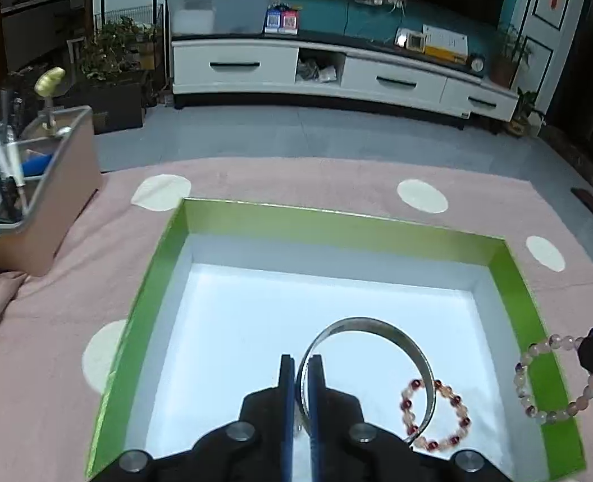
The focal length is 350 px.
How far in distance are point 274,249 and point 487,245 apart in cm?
18.7

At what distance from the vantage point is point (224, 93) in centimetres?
164.5

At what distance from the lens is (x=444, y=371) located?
0.805ft

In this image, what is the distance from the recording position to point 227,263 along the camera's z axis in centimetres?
29.9

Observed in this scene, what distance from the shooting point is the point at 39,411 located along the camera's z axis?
0.589ft

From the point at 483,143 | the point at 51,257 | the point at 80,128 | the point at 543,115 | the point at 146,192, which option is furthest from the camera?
the point at 543,115

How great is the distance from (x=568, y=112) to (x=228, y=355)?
320.8 centimetres

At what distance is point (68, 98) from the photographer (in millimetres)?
1256

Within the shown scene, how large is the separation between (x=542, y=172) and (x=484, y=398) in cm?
219.9

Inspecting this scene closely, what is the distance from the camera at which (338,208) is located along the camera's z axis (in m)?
0.391

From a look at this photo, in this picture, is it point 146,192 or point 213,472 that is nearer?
point 213,472

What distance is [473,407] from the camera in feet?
0.729

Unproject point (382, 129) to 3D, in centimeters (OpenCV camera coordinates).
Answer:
(44.7, -59.1, 170.9)

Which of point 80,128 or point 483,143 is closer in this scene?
point 80,128

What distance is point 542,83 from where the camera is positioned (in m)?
1.975

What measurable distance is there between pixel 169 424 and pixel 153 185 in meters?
0.280

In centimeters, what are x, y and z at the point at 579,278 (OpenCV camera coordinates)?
(39.7, 4.0, 36.1)

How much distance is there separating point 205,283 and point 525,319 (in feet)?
0.874

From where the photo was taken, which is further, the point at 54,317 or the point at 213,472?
the point at 54,317

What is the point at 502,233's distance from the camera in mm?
402

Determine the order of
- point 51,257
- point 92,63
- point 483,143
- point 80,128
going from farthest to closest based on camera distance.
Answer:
1. point 483,143
2. point 92,63
3. point 80,128
4. point 51,257

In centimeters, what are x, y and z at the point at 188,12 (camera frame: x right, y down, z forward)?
(-49.6, -108.6, 130.2)

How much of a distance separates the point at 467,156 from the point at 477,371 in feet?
5.647
